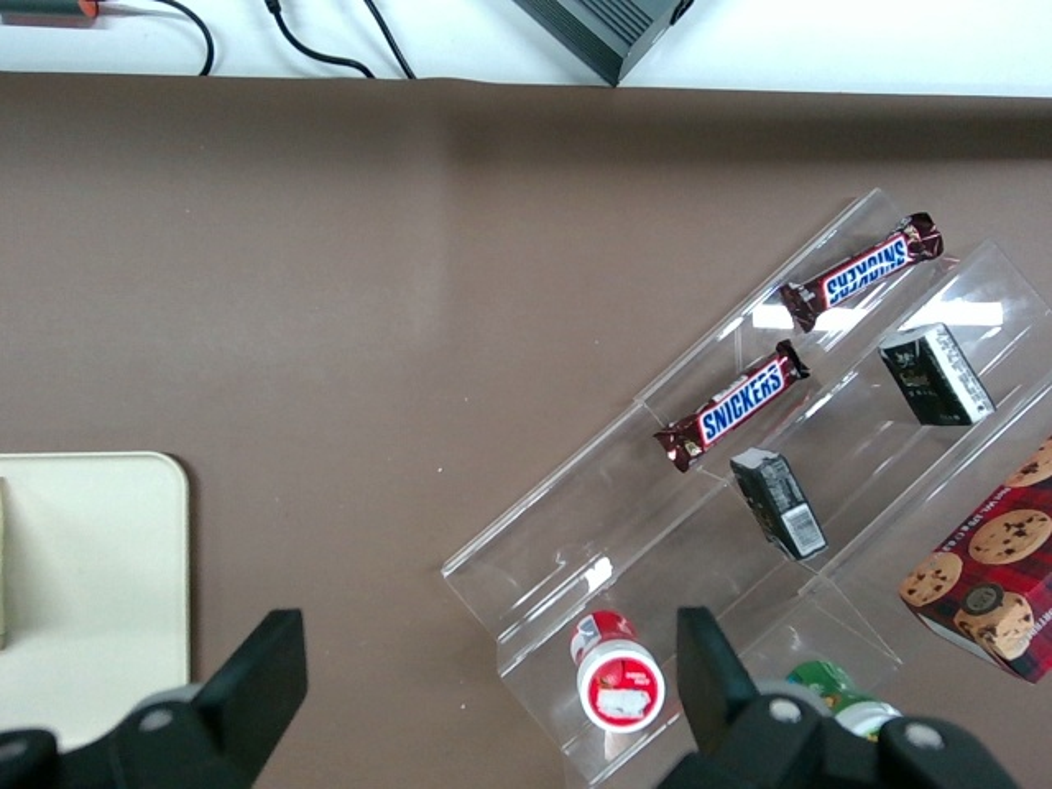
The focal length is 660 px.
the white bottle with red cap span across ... 1.9 inches.
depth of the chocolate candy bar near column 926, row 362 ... 17.7 inches.
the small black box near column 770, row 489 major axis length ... 3.2 inches.
